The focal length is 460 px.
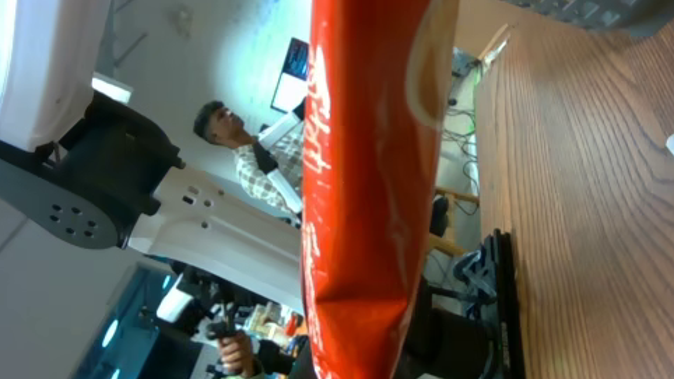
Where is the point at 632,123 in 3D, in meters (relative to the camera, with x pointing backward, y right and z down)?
(-0.395, 0.267, -0.059)

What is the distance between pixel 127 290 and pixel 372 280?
13.827 feet

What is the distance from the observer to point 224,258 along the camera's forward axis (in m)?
0.346

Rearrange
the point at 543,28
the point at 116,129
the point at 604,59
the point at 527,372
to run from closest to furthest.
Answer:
the point at 116,129
the point at 527,372
the point at 604,59
the point at 543,28

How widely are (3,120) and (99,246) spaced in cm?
10.0

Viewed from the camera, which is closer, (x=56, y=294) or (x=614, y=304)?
(x=614, y=304)

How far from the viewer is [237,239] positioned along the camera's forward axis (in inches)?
13.62

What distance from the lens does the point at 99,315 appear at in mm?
3603

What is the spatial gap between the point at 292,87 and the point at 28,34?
9.166ft

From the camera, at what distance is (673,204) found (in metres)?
0.321

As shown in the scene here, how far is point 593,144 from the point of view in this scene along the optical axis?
43.9 centimetres

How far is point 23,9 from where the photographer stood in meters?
0.234

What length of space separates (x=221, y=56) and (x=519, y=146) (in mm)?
3751

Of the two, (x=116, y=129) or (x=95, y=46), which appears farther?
(x=116, y=129)

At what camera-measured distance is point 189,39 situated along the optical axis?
13.036 ft

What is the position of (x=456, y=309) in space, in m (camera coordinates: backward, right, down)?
(-0.529, 0.142, 0.143)

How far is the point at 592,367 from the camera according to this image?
0.335 meters

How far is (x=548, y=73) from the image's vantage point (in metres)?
0.590

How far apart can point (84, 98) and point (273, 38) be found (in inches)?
146.78

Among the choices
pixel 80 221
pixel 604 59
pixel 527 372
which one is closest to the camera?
pixel 80 221

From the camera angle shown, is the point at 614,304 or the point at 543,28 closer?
the point at 614,304

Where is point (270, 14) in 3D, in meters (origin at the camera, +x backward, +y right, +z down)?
(-3.745, -0.537, -1.426)

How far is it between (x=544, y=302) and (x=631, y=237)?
10.7 centimetres
